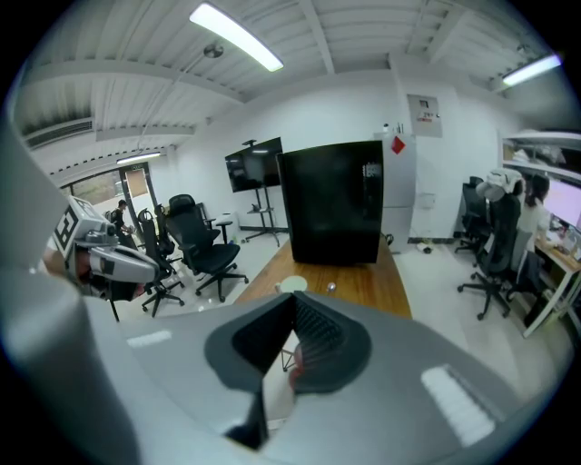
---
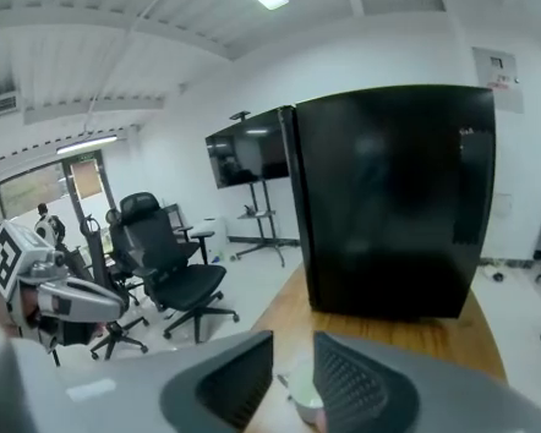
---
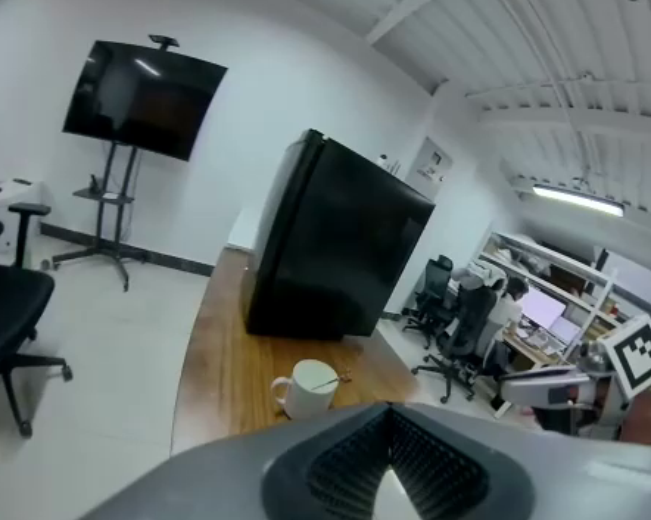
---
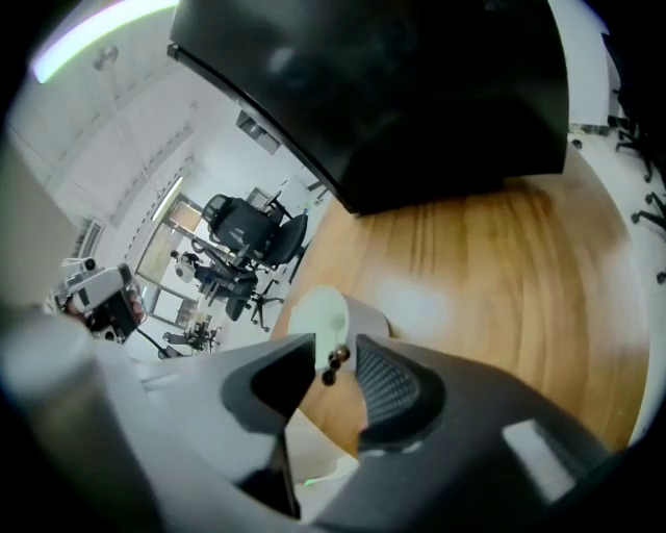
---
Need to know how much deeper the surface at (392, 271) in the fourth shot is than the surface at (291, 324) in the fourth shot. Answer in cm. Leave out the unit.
5
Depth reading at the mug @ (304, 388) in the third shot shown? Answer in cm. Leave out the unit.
32
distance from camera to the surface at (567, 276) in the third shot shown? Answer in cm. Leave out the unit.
251
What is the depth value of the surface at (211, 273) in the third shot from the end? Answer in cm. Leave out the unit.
138
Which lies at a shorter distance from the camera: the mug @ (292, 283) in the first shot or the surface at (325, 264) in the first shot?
mug @ (292, 283) in the first shot
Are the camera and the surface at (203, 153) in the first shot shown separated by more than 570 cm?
no
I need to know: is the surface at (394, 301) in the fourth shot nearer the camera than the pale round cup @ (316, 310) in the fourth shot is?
no
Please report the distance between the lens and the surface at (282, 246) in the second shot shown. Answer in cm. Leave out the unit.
255
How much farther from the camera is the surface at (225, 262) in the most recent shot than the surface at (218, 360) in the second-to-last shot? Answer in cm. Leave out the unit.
97
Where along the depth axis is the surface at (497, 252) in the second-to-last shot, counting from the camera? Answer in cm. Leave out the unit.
280
